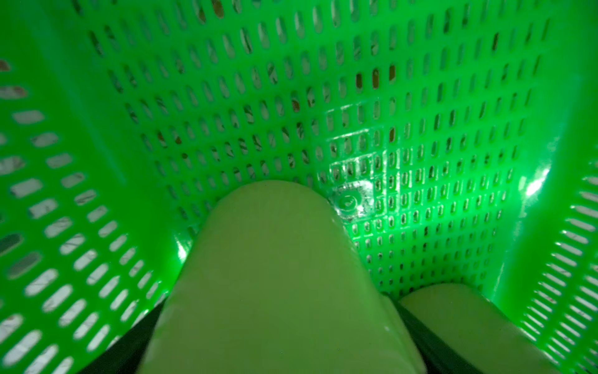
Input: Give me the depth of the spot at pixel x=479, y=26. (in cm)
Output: It's roughly 7.6 centimetres from the lens.
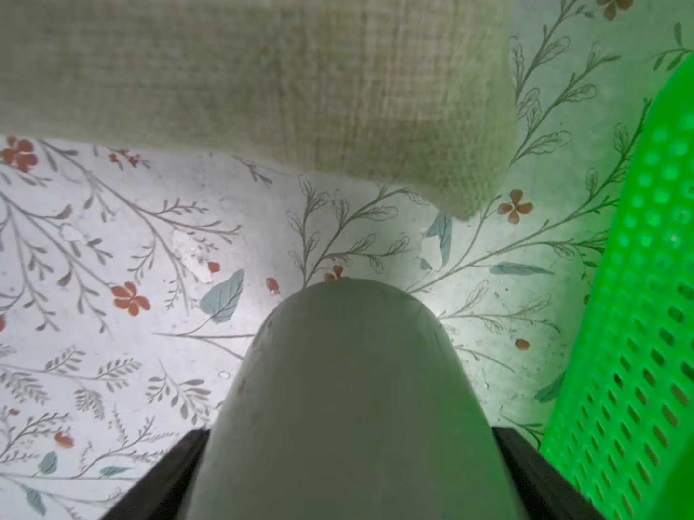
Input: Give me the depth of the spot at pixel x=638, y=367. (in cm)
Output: It's roughly 10.1 centimetres from the lens.
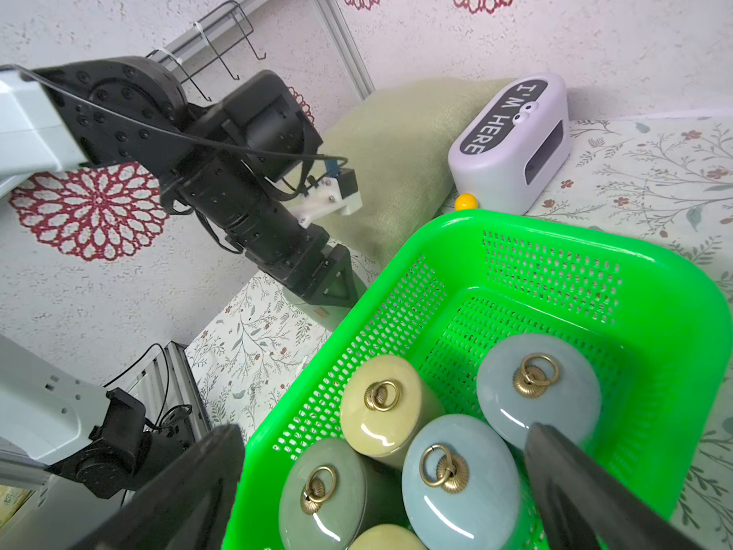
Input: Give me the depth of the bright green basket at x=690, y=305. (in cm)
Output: It's roughly 19.5 centimetres from the lens.
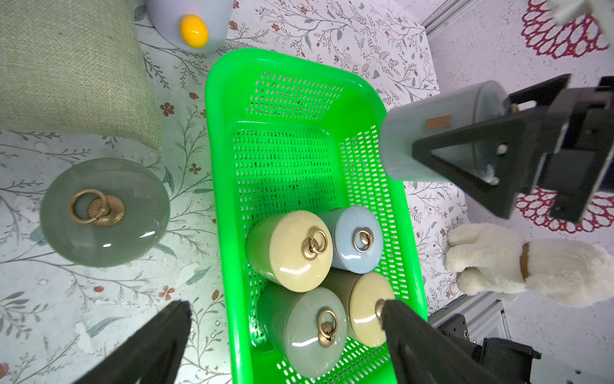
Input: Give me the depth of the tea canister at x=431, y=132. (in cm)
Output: It's roughly 18.3 centimetres from the lens.
